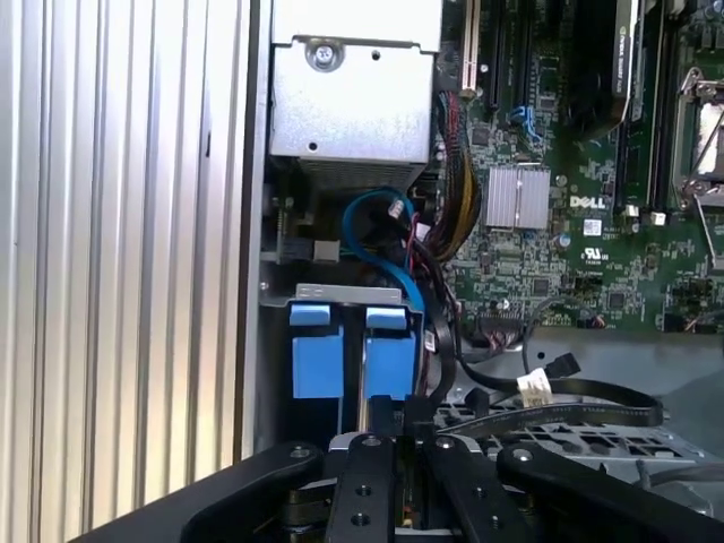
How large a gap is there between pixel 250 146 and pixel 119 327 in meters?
0.239

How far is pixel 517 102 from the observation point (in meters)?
0.312

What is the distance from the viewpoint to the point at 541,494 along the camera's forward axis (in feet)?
0.313

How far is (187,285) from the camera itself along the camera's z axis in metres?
0.339

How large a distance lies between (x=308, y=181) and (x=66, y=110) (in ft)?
0.784

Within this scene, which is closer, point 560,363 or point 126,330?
point 560,363

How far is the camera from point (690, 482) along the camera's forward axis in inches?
8.36

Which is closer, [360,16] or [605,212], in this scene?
[360,16]

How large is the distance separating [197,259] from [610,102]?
0.961ft

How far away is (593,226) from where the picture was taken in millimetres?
323

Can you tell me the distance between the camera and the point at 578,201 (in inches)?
12.67

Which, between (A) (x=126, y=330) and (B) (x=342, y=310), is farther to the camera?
(A) (x=126, y=330)

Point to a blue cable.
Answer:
[350, 225]

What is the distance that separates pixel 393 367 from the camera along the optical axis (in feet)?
0.618

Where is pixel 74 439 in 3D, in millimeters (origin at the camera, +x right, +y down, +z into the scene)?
(-223, 126, 341)

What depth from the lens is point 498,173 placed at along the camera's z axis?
31.2 cm

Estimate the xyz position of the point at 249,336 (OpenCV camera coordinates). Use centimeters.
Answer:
(-4.4, 2.3, 17.4)

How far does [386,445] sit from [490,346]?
0.224m
